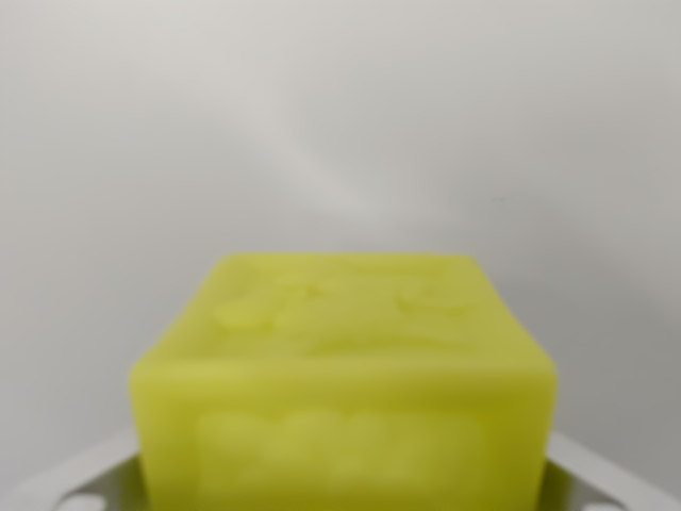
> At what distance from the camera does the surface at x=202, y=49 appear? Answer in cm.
16.0 centimetres
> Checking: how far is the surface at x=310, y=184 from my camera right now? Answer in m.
0.172 metres
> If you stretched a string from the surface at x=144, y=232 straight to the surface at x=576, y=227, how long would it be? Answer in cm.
14.1 centimetres
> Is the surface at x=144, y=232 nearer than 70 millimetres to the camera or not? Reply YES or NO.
NO
